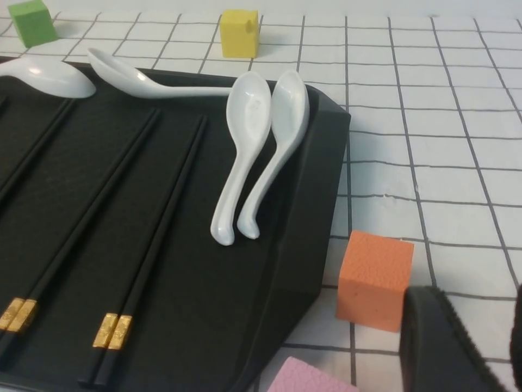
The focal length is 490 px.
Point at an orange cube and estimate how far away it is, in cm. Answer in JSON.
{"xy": [377, 262], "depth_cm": 25.2}
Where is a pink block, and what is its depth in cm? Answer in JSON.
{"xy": [299, 377], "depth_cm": 20.1}
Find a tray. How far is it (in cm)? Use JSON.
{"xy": [50, 170], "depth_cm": 37.4}
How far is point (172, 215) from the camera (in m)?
0.334
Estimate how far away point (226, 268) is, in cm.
29.9
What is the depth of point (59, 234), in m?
0.323
